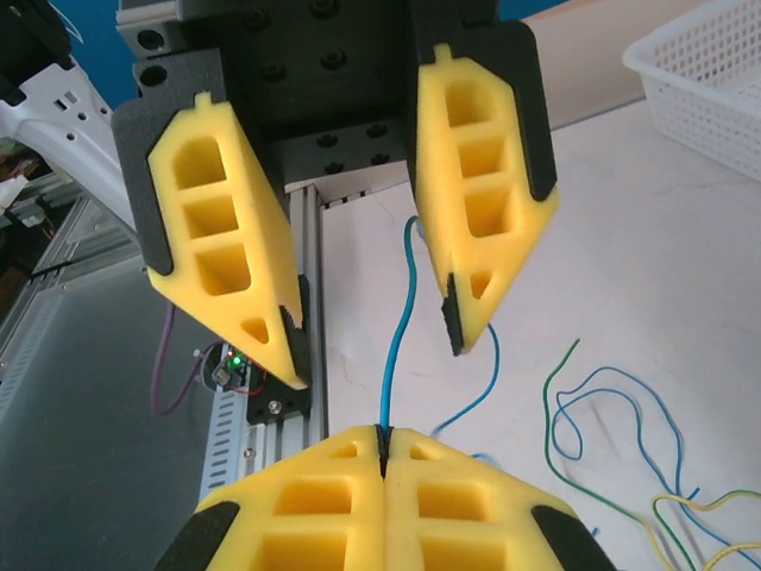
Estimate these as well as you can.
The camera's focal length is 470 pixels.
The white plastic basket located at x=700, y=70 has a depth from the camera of fifty-five centimetres.
